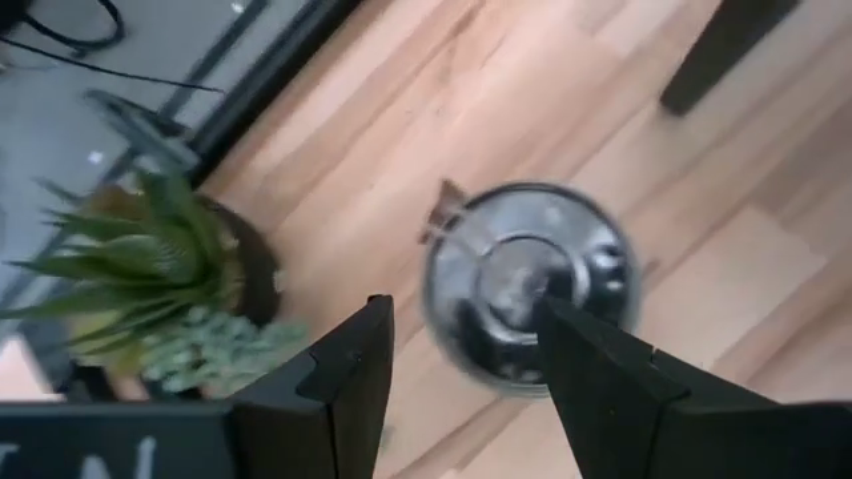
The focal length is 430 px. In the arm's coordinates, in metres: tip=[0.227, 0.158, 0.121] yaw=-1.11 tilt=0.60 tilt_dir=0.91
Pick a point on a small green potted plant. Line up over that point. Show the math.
Small green potted plant: pixel (147, 278)
Spot straight below the gripper: (495, 320)
Gap right in the image ≈ -0.144 m
Gap up in the image ≈ 0.018 m
Image right, in the arm's axes = (cos(yaw), sin(yaw)) = (cos(-1.11), sin(-1.11)) = (0.445, -0.896)
Image up, in the arm's axes = (-sin(yaw), cos(yaw)) = (0.896, 0.445)
Move = gap right × image right + gap up × image up = -0.144 × (0.445, -0.896) + 0.018 × (0.896, 0.445) = (-0.048, 0.137) m
Goal = tip + move = (0.227, 0.158) + (-0.048, 0.137) = (0.179, 0.295) m
Distance to move = √((-0.048)² + 0.137²) = 0.145 m
Already lined up (within 0.02 m)? 0.145 ≥ 0.02, so no
